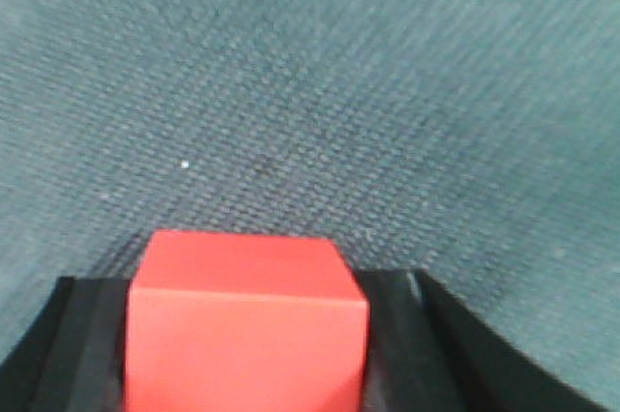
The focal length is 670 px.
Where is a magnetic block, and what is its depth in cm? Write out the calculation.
Location: (247, 324)
Edges: (126, 358), (363, 365)
Apparent span = √((363 - 126)² + (365 - 358)²) = 237 px
Real span ≈ 3.4 cm
Depth = focal length × real span / apparent span = 670 × 3.4 / 237 = 9.6 cm
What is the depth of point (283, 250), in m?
0.119
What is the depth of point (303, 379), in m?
0.096
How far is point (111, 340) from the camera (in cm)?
9.3
